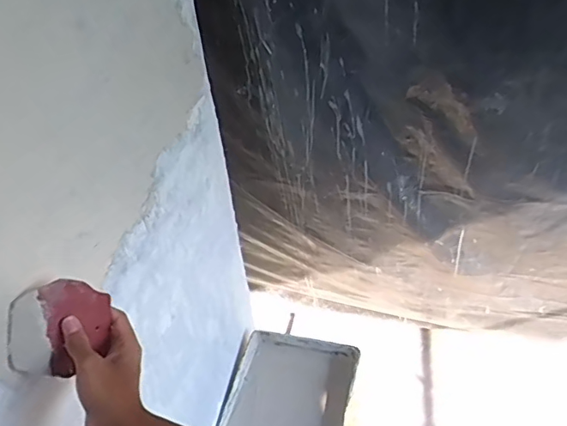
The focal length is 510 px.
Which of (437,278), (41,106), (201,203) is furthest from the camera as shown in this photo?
(437,278)

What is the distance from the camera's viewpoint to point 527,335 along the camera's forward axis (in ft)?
5.04

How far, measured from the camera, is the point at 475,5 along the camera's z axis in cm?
75.3

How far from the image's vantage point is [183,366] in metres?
0.91

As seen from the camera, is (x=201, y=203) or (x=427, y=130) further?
(x=427, y=130)

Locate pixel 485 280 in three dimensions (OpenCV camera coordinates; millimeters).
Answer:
(530, 177, 1337)

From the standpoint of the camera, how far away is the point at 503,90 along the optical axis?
860mm

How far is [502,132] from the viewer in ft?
3.11

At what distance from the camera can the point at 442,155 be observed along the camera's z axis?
1036mm

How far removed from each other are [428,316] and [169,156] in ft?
3.56

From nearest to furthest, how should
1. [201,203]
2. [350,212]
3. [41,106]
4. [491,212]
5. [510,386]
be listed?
[41,106] → [201,203] → [491,212] → [350,212] → [510,386]

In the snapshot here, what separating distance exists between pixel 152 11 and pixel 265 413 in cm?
88.4

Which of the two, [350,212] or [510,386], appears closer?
[350,212]

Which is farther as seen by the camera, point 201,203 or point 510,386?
point 510,386

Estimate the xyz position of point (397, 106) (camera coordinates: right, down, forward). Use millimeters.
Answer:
(219, -203, 978)

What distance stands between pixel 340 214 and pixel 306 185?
0.418ft

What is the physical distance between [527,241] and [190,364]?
2.625ft

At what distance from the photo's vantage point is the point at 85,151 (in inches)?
23.30

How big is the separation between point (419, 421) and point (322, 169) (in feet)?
2.90

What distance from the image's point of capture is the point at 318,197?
1216 millimetres

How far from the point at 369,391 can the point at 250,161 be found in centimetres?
87.6

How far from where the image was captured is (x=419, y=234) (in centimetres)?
125.4

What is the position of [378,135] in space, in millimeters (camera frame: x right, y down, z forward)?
(193, -157, 1035)
